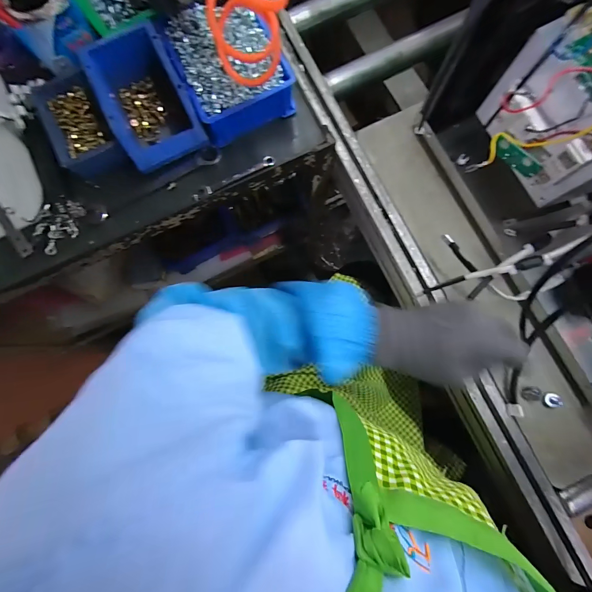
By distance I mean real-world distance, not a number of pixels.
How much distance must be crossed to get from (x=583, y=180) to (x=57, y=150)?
69.2cm

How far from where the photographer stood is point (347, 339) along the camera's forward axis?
281 millimetres

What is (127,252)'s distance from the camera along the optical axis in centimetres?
80.4

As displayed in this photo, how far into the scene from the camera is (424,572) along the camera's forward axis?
0.16 metres

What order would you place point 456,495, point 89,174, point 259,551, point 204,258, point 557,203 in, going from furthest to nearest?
point 204,258
point 89,174
point 557,203
point 456,495
point 259,551

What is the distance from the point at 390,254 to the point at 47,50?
0.59m

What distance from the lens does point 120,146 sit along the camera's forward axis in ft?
1.43

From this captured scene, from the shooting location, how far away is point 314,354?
0.912 ft

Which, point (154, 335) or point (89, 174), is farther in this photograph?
point (89, 174)

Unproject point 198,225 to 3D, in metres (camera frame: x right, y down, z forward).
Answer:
(-0.278, -0.200, 0.862)

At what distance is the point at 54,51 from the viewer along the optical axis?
1.464 ft

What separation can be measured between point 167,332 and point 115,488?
4.58 inches

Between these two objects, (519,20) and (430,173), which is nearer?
(519,20)

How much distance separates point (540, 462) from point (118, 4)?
0.92 metres

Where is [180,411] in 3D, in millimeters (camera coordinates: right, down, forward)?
(-62, 62, 163)

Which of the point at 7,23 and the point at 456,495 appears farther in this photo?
the point at 7,23

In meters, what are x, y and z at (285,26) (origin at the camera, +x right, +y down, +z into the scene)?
(-0.018, -0.468, 0.528)

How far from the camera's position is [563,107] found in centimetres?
31.9

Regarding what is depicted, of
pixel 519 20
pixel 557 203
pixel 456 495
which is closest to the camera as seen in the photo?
pixel 456 495

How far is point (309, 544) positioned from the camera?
0.426 ft

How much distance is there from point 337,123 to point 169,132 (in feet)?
0.90

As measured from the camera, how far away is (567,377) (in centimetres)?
42.9

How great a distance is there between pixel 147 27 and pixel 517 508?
859 mm
